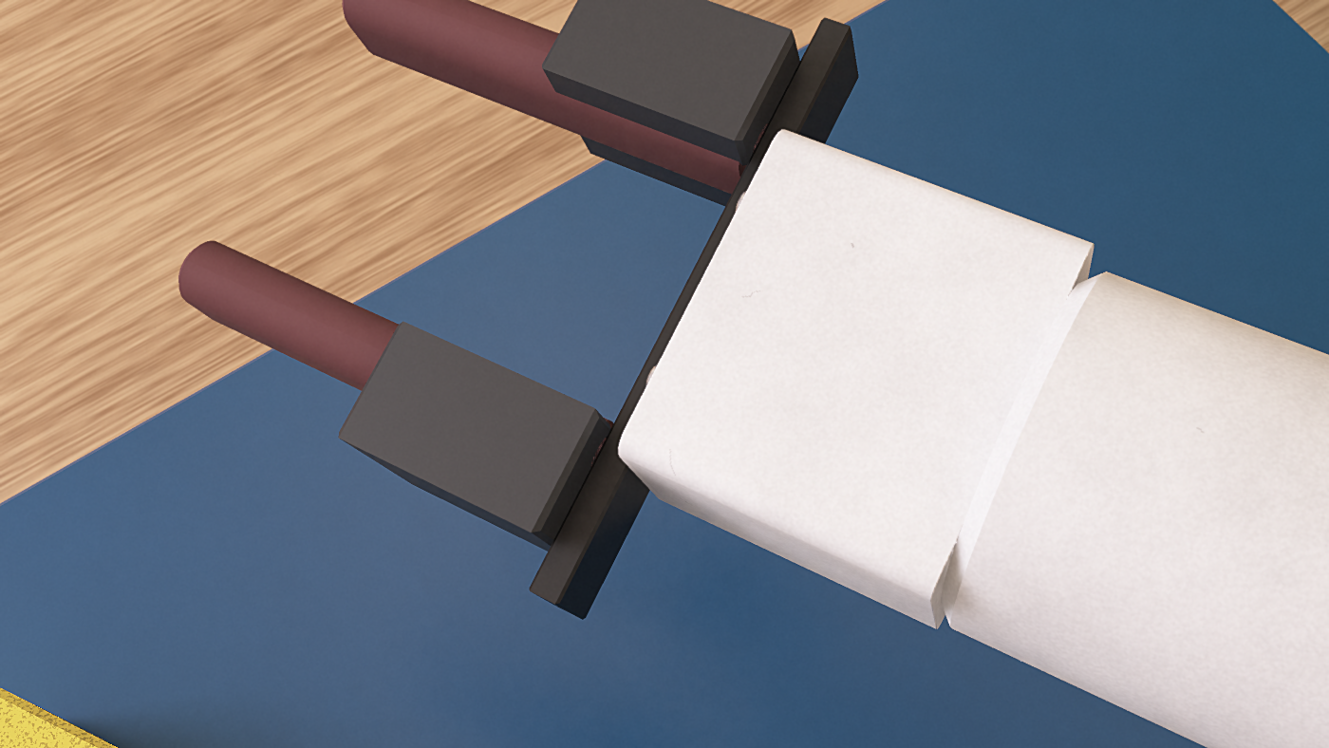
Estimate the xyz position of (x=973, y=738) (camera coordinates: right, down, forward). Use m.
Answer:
(0.080, 0.094, 0.382)

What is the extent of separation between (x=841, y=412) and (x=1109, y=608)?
50 mm

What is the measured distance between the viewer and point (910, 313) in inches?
9.30

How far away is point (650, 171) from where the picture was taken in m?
0.291

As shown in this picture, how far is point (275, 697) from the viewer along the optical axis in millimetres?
394

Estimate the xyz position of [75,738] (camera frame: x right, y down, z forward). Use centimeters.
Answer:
(-14.0, 8.7, 35.1)

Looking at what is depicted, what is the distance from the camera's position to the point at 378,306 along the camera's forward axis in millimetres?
442

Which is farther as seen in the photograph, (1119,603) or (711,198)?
(711,198)

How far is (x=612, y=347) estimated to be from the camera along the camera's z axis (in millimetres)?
433

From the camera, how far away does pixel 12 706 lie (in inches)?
13.98

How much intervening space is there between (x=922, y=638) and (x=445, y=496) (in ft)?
0.568

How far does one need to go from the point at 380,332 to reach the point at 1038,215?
247mm

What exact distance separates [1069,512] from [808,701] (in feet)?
0.616

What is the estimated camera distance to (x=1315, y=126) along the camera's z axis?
455 millimetres

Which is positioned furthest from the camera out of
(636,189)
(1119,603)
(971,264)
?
(636,189)

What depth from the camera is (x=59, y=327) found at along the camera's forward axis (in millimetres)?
1436

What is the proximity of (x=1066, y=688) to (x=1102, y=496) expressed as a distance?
19.1cm

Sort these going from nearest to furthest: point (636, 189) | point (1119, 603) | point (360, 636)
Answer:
point (1119, 603)
point (360, 636)
point (636, 189)

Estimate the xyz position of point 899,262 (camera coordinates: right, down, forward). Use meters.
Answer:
(0.038, -0.018, 0.239)

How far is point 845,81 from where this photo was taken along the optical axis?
0.903ft

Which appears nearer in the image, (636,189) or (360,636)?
(360,636)

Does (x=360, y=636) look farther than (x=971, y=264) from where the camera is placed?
Yes

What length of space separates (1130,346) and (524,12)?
1.422m
